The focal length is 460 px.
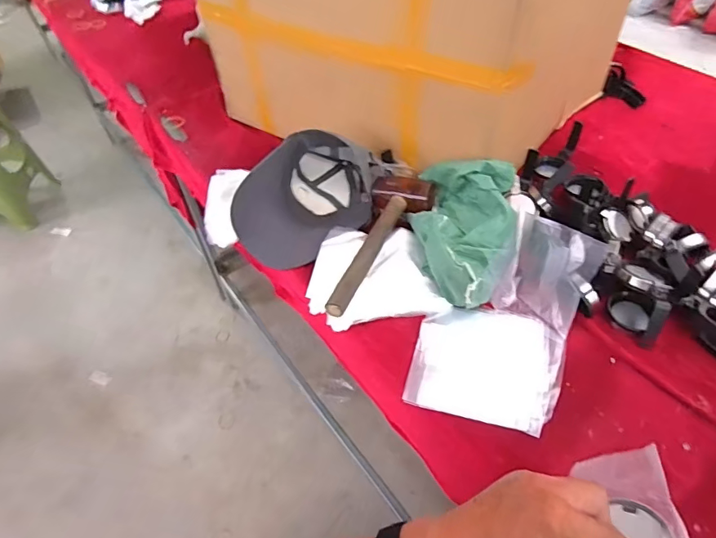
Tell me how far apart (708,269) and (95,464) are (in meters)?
1.452

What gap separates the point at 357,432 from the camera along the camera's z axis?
1237mm

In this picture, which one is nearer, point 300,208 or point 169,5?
point 300,208

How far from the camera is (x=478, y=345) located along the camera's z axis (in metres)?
0.613

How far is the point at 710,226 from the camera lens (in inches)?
29.26

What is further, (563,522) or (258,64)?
(258,64)

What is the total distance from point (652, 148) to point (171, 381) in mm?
1359

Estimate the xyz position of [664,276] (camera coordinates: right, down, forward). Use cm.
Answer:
(45.1, 1.1, 63.5)

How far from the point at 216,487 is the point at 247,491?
8.5 cm

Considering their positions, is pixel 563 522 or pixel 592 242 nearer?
pixel 563 522

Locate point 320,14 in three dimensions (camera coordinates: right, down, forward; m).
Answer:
(-0.057, -0.404, 0.736)

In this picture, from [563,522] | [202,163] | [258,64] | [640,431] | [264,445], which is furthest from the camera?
[264,445]

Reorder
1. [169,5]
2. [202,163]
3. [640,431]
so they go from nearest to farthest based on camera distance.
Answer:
1. [640,431]
2. [202,163]
3. [169,5]

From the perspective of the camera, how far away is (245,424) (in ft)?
4.243

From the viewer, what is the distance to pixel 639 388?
21.86 inches

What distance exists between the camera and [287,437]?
1244 millimetres

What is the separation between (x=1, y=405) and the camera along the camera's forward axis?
1.406 meters

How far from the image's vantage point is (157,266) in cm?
181.4

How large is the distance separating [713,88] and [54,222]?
235.3 centimetres

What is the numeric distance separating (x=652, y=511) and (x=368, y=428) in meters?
0.930

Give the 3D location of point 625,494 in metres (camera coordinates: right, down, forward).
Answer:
(0.242, 0.203, 0.393)

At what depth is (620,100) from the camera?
1.010 meters

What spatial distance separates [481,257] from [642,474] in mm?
321
